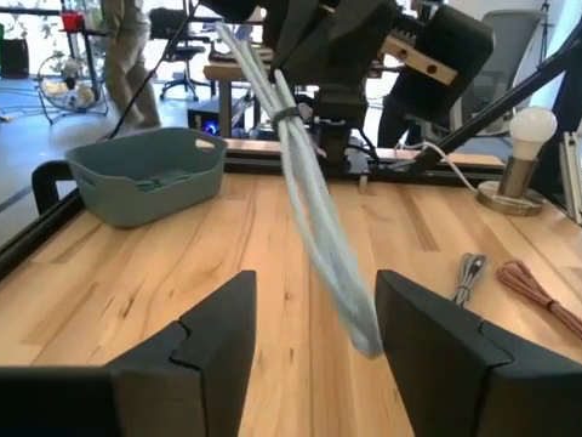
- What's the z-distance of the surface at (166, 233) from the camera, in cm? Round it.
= 51
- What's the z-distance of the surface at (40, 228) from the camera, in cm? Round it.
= 47
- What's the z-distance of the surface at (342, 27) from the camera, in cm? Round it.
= 22
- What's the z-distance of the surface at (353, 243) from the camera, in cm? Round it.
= 51
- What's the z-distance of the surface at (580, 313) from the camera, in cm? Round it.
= 41
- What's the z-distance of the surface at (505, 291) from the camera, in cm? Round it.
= 44
